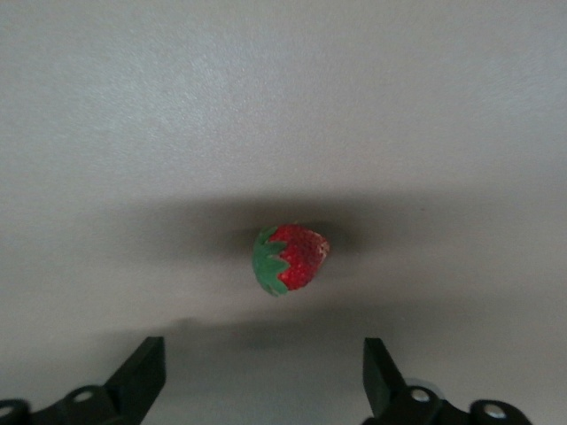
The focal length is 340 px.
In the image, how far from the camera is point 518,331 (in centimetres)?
19.4

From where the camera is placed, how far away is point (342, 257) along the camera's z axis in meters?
0.174

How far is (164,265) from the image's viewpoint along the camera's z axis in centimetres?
16.4

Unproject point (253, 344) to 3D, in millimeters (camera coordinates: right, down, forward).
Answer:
(-17, 66, 176)

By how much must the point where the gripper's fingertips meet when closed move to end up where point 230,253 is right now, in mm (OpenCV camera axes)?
(-17, -44, 3)

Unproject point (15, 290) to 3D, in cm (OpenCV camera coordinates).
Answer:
(-12.6, 3.5, 15.8)

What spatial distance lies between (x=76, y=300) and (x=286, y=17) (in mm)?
164

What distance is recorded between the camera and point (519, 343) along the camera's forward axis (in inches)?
7.67

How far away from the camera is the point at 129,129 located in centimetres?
15.3

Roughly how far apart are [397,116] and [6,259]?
19.5 cm

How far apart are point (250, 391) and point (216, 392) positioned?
0.017 m

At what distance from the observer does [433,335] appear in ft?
0.616

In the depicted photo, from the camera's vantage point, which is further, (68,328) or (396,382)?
(68,328)

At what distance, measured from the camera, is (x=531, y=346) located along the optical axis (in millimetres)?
196

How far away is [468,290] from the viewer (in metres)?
0.186

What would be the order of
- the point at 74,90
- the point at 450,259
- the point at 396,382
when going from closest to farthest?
the point at 396,382 < the point at 74,90 < the point at 450,259

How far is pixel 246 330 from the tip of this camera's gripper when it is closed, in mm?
15

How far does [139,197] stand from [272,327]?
0.091 metres

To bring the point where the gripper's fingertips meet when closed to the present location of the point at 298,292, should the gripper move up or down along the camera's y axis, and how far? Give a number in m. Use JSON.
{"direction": "up", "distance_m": 0.024}

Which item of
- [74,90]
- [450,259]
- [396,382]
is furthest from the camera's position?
[450,259]

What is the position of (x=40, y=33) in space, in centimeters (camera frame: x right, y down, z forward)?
(-10.4, -7.7, 14.4)

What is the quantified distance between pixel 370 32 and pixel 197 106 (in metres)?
0.087

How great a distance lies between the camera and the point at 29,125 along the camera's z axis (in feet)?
0.487

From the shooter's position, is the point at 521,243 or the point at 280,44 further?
the point at 521,243

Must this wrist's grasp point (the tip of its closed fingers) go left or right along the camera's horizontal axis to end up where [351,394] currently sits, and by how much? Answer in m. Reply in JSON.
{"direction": "right", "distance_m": 0.046}

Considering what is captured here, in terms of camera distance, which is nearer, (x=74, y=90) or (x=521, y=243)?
(x=74, y=90)

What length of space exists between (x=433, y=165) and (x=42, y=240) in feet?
0.624
